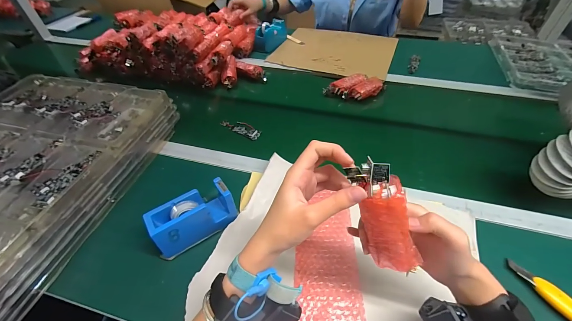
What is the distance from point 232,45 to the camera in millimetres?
865

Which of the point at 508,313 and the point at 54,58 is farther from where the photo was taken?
the point at 54,58

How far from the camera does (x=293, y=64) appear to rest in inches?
33.84

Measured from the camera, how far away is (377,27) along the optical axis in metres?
1.052

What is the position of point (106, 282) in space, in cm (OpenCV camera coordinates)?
(-28.5, 19.4, 41.7)

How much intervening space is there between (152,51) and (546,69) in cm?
114.8

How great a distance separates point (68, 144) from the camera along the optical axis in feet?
1.662

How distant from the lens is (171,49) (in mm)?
771

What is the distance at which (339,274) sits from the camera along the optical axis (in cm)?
38.4

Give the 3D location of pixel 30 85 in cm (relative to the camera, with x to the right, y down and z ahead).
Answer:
(-63.1, -18.7, 64.8)

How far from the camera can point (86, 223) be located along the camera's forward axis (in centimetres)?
44.7

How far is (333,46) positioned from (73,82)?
0.783 meters

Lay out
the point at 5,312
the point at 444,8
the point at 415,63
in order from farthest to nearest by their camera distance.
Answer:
the point at 444,8 > the point at 415,63 > the point at 5,312

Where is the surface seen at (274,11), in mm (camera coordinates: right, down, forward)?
(-48, -624, 1091)

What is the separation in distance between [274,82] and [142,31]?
1.377 ft

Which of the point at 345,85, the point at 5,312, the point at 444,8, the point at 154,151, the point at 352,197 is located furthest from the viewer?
the point at 444,8

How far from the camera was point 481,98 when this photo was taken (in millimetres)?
717

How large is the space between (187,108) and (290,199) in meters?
0.755

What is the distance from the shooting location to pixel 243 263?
0.256 m

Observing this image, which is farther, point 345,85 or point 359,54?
point 359,54

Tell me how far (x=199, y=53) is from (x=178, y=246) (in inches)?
22.07

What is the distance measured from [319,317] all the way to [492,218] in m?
0.360

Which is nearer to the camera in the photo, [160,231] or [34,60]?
[160,231]
